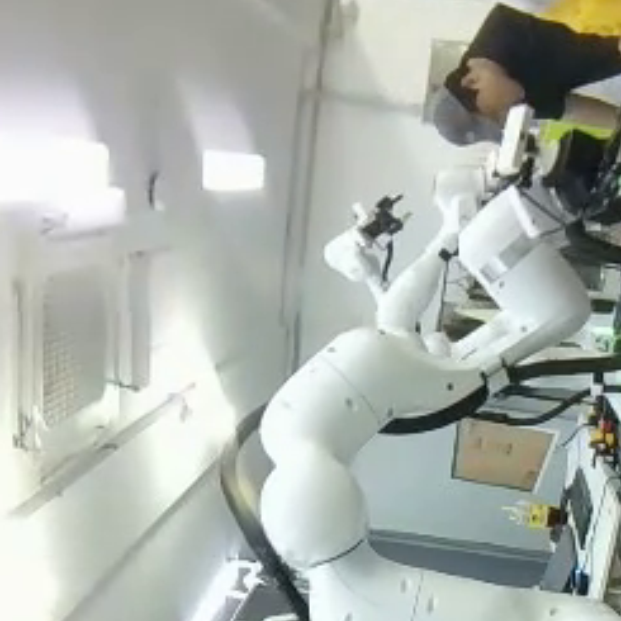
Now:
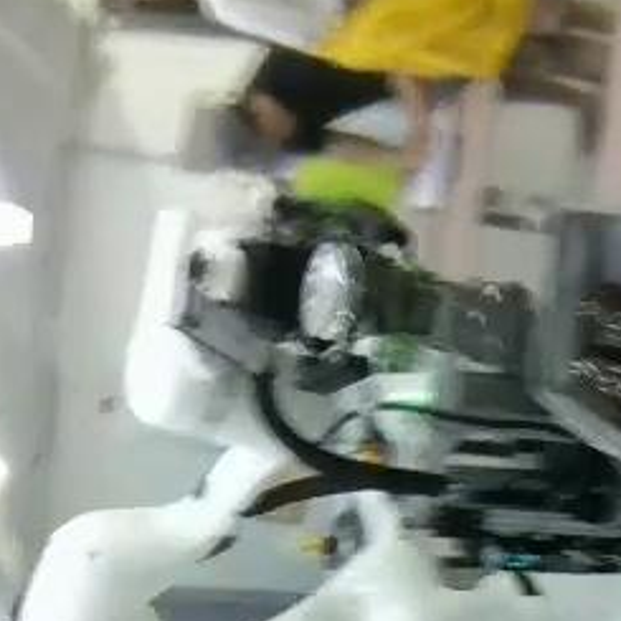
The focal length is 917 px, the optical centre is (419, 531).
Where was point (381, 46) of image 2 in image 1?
[610, 12]
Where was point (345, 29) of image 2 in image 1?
out of view
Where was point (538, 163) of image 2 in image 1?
out of view
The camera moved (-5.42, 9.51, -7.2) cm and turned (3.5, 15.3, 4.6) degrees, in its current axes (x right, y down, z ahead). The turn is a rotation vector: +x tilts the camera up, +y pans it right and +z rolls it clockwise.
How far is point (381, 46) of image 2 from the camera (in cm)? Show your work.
Same point in image 1: (610, 12)
Lens distortion: too large to triangulate
Depth ≈ 221.6 cm
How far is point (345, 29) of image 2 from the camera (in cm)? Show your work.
Same point in image 1: out of view, so can't triangulate
Depth ≈ 216.7 cm
